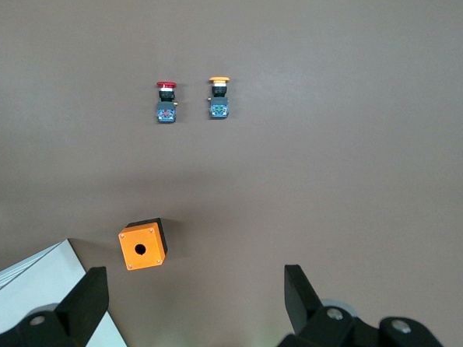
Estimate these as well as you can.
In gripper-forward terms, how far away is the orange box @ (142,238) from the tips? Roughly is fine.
0.41m.
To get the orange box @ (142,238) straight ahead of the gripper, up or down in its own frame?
Down.
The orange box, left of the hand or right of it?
Left.
